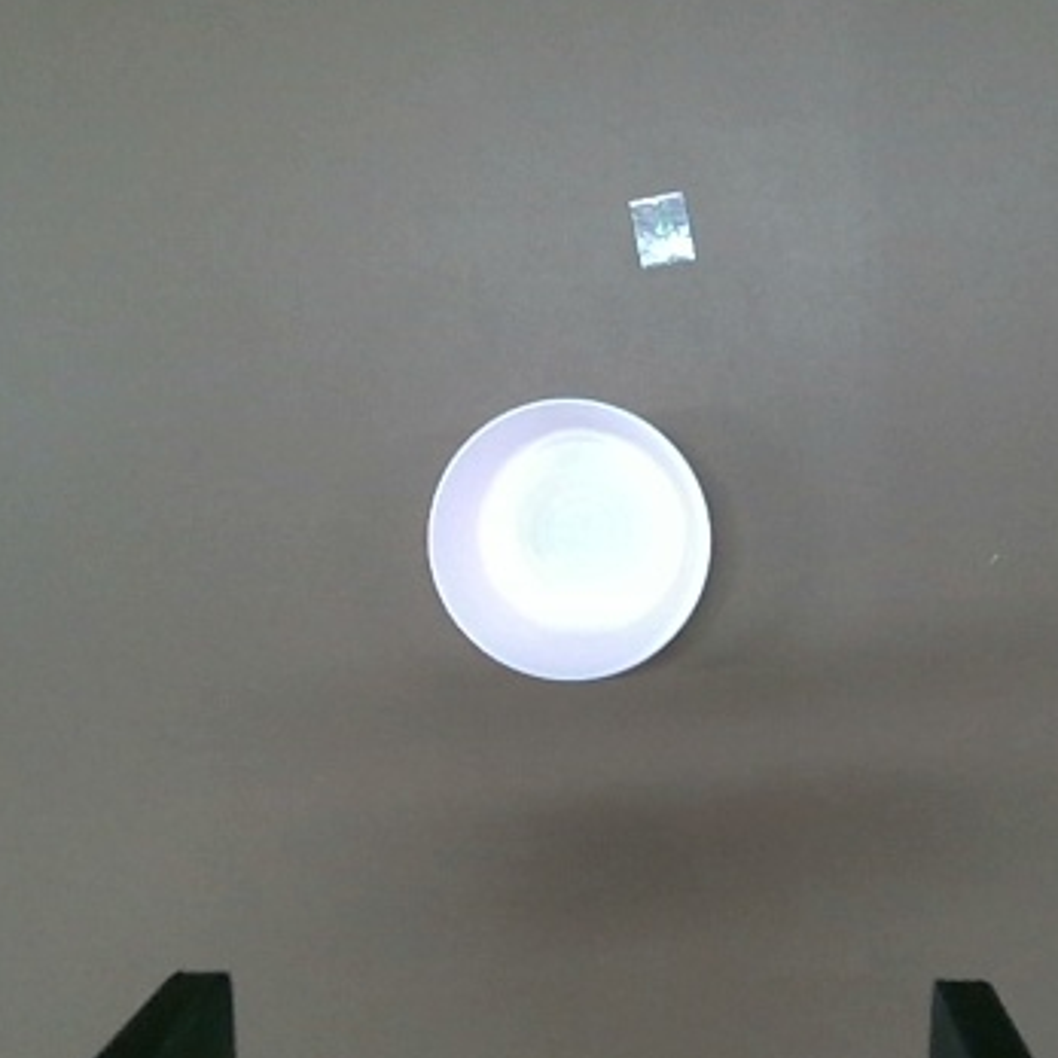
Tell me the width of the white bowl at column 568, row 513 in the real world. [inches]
4.9 in
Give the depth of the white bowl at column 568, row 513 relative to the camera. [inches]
21.2 in
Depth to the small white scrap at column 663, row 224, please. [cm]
52.3 cm
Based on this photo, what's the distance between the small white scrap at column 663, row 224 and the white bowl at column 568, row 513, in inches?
5.3 in
